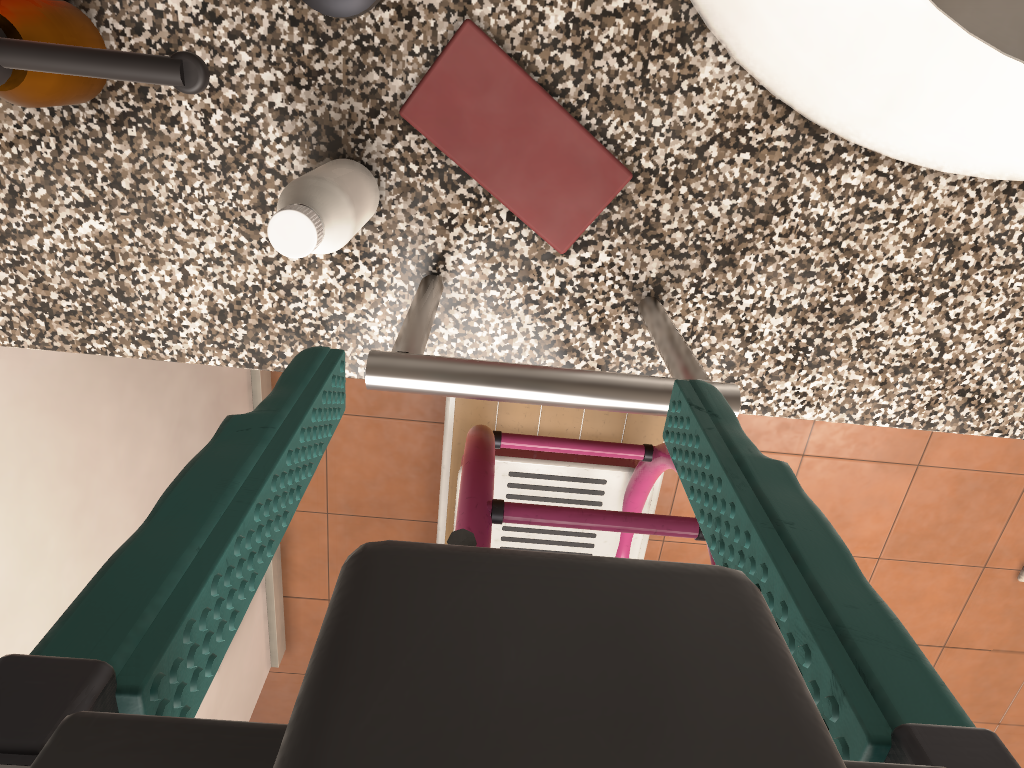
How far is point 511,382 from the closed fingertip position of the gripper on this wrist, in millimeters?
256

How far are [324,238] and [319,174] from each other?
0.051m

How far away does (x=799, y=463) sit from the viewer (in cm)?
170.6

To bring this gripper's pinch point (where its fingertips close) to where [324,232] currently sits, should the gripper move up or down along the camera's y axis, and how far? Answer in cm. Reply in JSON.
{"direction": "up", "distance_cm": 10.3}

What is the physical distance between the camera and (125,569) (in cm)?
8.8

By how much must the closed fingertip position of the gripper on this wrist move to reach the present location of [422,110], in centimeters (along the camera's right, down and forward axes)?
(-7.1, -22.1, 36.7)

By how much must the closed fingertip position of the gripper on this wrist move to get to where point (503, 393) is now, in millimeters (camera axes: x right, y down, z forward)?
(-5, 4, 258)

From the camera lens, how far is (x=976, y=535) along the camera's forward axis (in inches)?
71.00

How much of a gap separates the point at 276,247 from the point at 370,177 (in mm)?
150

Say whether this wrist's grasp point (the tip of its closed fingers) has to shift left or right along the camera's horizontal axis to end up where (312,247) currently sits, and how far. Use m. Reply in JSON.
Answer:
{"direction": "left", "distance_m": 0.127}

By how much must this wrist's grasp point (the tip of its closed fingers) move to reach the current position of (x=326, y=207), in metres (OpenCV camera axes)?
(-0.125, -0.122, 0.285)

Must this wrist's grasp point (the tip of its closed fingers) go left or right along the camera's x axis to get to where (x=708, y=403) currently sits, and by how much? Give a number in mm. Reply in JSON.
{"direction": "right", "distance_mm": 46}

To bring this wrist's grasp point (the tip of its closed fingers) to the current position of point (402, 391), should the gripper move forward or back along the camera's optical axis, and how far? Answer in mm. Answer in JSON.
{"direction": "forward", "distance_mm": 262}

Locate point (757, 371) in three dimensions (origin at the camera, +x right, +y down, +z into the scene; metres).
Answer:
(0.235, -0.012, 0.643)

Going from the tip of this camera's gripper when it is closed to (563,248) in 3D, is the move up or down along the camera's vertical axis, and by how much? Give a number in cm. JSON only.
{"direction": "up", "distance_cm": 12.1}

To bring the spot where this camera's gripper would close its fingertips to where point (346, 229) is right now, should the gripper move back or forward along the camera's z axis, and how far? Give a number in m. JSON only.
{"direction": "forward", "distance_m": 0.305}

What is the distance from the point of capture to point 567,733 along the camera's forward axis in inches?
1.42

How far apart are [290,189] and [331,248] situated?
4.7 centimetres

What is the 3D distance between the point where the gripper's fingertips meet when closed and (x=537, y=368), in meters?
0.263

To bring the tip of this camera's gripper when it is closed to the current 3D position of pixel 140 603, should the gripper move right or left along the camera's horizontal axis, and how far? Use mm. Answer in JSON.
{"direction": "left", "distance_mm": 45}
